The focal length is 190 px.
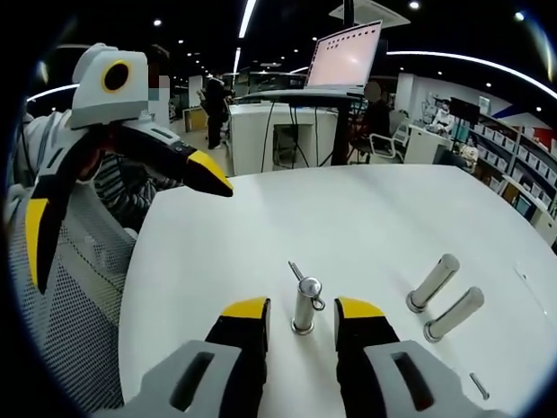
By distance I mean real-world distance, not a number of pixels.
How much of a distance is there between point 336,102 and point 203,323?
0.48 metres

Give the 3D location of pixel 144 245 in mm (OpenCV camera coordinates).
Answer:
(-180, 46, 204)

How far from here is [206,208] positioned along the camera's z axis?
0.906ft

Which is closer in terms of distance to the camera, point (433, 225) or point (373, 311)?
point (373, 311)

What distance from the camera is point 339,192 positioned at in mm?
318

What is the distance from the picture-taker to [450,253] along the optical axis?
0.610 feet

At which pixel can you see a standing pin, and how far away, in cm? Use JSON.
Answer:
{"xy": [305, 312], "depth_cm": 10.8}

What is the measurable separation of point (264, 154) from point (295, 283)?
6.334 feet

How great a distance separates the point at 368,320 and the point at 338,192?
10.41 inches

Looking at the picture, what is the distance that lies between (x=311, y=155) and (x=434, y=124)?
3498 millimetres

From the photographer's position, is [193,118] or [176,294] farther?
[193,118]

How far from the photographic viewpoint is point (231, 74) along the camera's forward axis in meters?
4.40

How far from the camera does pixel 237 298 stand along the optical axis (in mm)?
155

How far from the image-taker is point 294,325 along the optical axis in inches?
5.20

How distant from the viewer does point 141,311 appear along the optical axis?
0.13 meters

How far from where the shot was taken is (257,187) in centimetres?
32.8

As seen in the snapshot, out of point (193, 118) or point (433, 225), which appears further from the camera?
point (193, 118)

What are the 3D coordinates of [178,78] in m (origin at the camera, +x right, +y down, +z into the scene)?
(-3.035, -3.852, 4.073)
